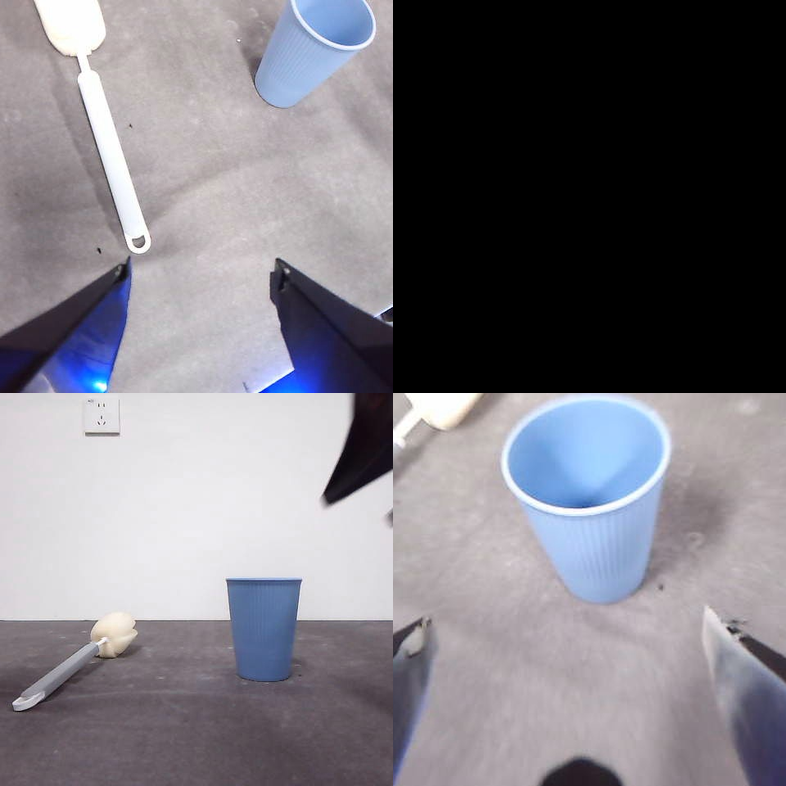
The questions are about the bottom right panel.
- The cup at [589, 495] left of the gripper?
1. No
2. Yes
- 1
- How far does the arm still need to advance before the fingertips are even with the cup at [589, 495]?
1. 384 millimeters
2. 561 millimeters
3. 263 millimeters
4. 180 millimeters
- 4
